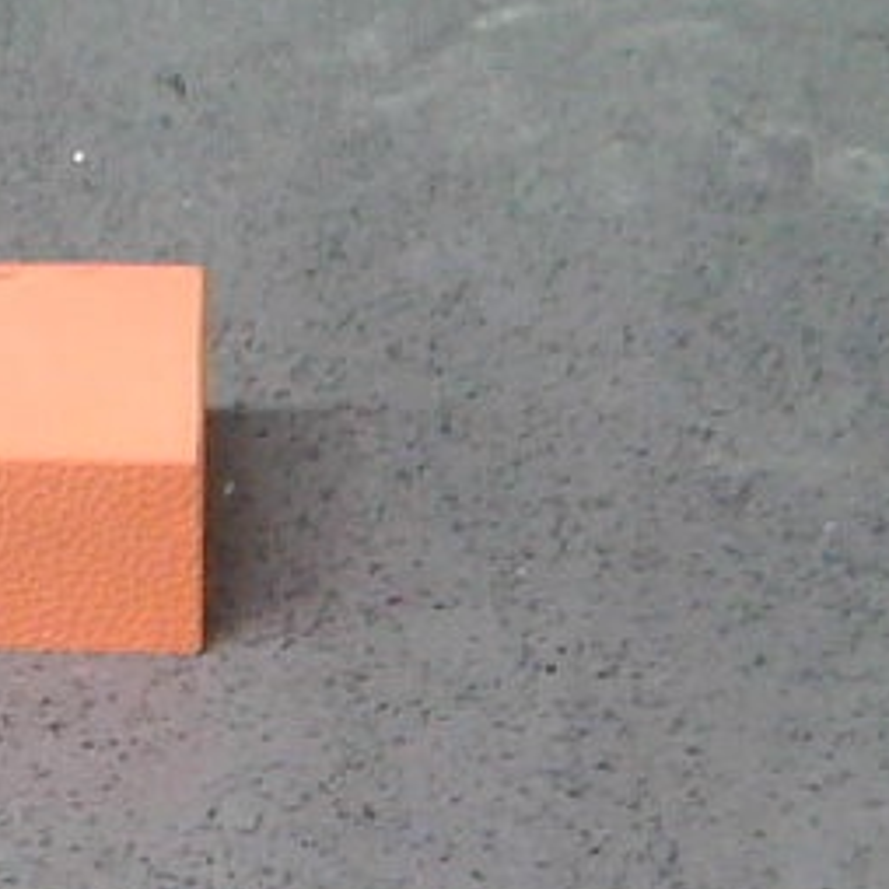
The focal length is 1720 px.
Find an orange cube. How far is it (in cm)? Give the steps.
Pixel: (54, 390)
Edge pixels: (52, 264), (52, 649)
Size in the image = 649 − 264 = 385 px
Real size ≈ 8.2 cm
Distance from the camera = focal length × real size ÷ size in the image = 1720 × 8.2 ÷ 385 = 36.6 cm
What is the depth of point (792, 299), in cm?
45.4
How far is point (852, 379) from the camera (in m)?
0.434
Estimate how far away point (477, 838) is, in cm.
34.3
